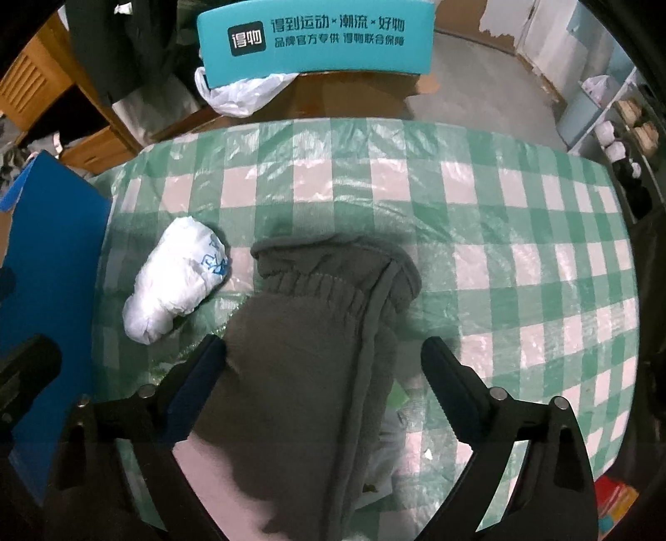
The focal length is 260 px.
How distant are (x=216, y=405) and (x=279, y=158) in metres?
0.174

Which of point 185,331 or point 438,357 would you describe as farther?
point 185,331

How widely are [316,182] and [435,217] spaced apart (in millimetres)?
93

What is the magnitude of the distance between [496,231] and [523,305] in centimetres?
6.5

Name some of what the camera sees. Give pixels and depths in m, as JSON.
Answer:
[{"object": "counter", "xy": [500, 217], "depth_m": 0.172}, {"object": "grey fleece garment", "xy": [316, 341], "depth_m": 0.103}, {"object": "white wadded bag", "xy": [177, 279], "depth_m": 0.140}]

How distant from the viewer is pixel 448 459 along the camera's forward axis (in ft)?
0.441

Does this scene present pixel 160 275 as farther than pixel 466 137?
No

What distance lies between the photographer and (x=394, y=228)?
17.8cm

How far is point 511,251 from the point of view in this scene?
0.168 meters

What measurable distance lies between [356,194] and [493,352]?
0.159 m

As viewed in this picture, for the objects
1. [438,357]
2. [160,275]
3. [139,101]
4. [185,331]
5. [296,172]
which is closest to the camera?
[438,357]

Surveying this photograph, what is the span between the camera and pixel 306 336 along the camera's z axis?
10.3cm

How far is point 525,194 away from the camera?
0.561ft

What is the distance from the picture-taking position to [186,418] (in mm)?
66

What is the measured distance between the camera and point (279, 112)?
1.258ft

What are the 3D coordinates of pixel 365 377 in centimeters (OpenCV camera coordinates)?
(1.8, 4.6, 10.1)

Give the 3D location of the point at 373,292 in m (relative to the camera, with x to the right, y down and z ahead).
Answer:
(0.022, 0.010, 0.111)

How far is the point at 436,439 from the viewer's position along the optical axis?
14.2 cm
